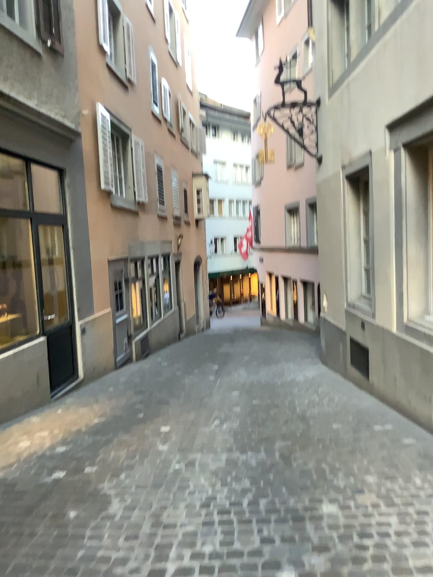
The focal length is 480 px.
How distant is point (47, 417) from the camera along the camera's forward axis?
15.4 ft

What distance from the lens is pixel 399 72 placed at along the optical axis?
4387 mm

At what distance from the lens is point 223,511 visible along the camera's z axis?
9.34ft

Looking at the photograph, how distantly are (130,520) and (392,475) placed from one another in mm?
1740

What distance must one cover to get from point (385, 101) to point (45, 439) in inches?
177

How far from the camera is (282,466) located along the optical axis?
11.4 feet

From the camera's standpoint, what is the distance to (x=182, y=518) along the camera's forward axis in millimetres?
2805

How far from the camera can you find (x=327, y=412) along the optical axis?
14.8 ft

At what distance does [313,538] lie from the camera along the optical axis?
251 cm

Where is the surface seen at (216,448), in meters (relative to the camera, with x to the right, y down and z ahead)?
(0.01, 1.36, 3.90)

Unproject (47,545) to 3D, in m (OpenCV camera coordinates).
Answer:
(-0.92, 1.44, 2.62)

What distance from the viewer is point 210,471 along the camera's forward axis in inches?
136

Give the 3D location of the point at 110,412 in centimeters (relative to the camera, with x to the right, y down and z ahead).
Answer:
(-106, 131, 482)

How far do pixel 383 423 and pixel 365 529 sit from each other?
1.62m

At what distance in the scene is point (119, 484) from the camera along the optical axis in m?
3.33
